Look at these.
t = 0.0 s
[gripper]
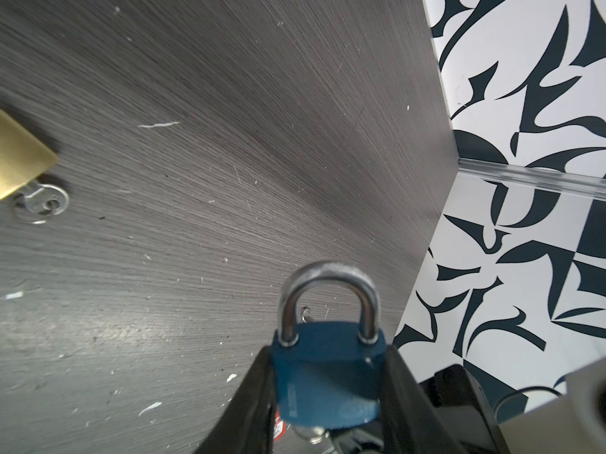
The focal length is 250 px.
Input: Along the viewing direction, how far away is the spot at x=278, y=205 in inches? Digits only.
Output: 10.4
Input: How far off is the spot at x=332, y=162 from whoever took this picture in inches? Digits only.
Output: 11.9
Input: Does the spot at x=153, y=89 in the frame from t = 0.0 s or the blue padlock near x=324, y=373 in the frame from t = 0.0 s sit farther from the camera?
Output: spot at x=153, y=89 in the frame from t = 0.0 s
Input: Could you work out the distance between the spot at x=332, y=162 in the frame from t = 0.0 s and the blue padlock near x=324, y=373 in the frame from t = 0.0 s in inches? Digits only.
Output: 9.9
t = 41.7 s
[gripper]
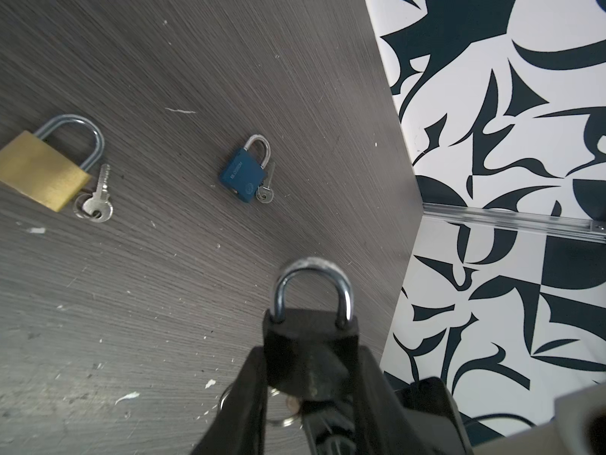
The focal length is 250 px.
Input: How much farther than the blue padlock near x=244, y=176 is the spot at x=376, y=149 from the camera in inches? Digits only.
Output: 9.2
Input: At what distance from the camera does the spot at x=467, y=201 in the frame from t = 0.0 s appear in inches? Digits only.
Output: 27.7
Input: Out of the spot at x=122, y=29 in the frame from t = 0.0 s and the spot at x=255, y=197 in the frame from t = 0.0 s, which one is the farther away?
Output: spot at x=255, y=197 in the frame from t = 0.0 s
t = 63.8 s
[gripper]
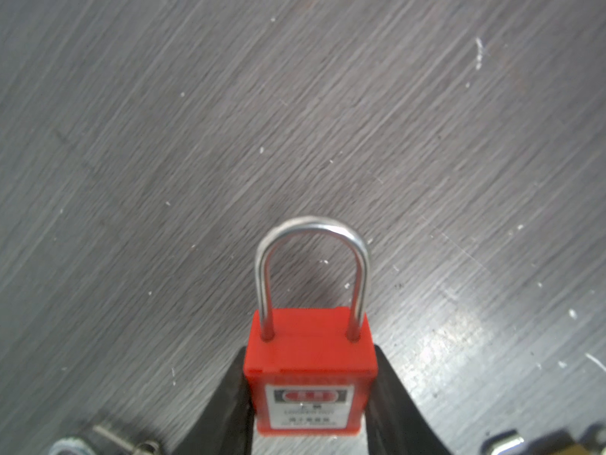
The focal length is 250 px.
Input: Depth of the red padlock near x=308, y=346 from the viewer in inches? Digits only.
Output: 3.0
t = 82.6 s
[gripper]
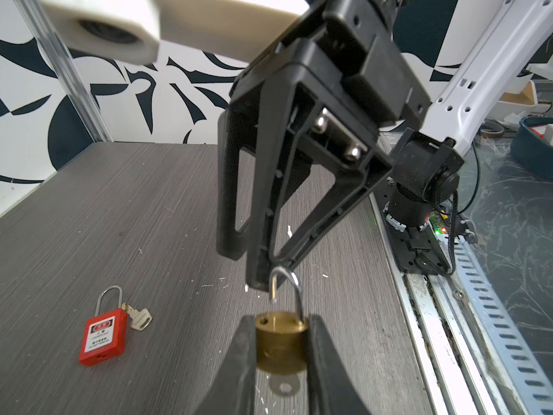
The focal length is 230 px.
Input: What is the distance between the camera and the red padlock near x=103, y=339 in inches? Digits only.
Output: 10.9
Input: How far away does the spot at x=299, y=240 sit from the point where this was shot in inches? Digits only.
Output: 4.2
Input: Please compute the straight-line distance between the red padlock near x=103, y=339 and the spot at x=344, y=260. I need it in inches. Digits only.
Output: 12.8
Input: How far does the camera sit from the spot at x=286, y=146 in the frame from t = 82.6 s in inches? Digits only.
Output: 3.4
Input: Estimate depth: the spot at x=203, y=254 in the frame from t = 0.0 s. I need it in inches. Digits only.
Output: 8.7
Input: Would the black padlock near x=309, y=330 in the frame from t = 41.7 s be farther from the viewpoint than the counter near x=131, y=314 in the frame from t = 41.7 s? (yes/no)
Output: no
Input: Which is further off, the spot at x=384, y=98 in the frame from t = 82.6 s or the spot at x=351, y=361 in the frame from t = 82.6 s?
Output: spot at x=351, y=361 in the frame from t = 82.6 s
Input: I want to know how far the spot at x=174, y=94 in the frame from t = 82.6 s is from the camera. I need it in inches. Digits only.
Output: 24.2
